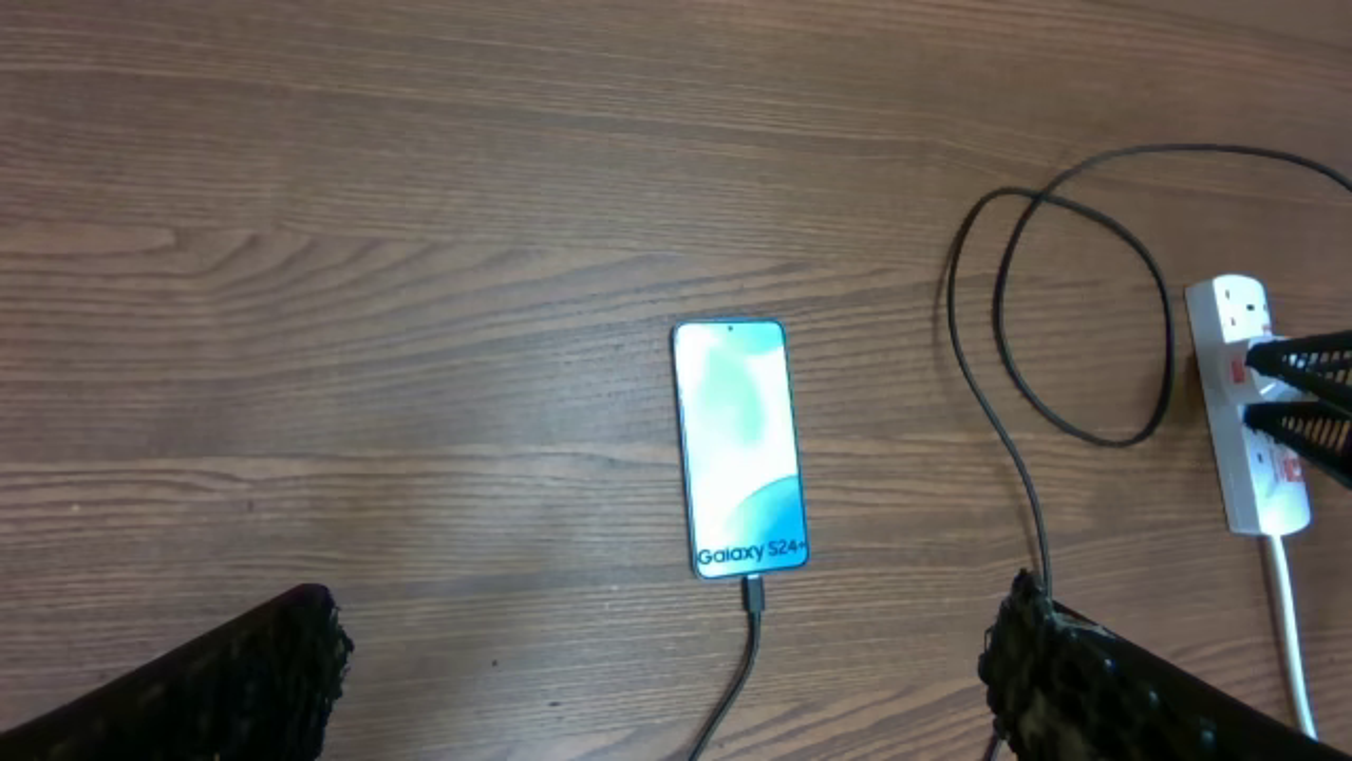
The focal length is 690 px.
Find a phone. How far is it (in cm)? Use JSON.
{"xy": [734, 394], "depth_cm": 43.2}
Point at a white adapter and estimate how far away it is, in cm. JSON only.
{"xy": [1264, 495], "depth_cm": 52.5}
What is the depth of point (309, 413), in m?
0.369
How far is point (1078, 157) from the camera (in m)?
0.560
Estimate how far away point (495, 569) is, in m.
0.384
